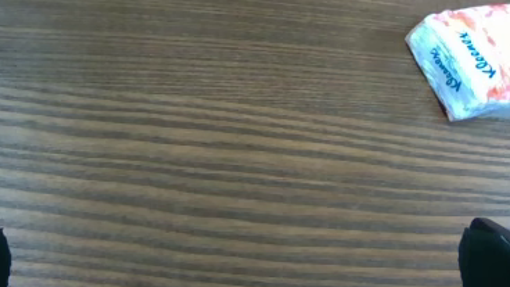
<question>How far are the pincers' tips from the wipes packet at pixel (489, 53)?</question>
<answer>18.9 centimetres</answer>
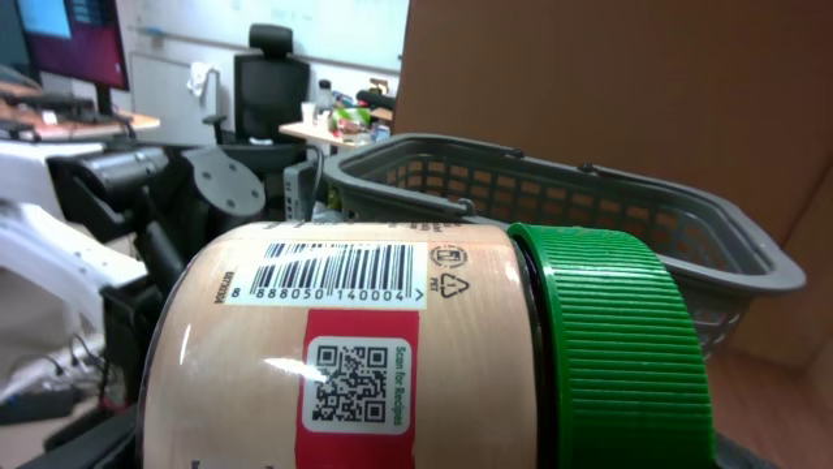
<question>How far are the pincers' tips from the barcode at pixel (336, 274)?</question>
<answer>3.9 centimetres</answer>
